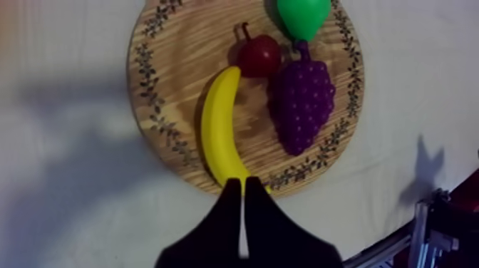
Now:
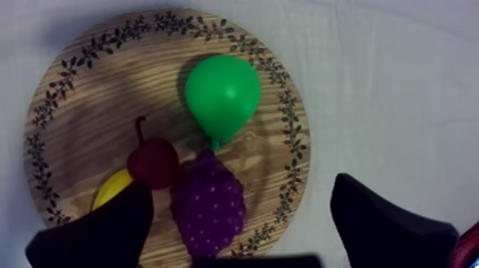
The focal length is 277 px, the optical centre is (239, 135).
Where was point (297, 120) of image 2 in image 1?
[349, 32]
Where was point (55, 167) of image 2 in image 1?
[163, 72]
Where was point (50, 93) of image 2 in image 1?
[161, 8]
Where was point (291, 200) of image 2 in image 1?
[356, 97]
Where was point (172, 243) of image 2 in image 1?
[270, 142]
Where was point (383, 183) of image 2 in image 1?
[415, 94]
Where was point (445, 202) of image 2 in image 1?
[465, 122]
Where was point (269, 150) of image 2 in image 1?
[334, 55]
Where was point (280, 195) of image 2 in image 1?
[348, 92]
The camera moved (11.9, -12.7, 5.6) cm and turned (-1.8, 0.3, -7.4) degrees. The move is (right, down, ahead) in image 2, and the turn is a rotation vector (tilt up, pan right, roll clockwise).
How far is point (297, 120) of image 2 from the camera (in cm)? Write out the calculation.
In image 1: (349, 32)
Lens distortion: too large to triangulate
Estimated depth ≈ 31.7 cm
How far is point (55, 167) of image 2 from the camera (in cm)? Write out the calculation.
In image 1: (163, 72)
Lens distortion: too large to triangulate
Estimated depth ≈ 24.7 cm
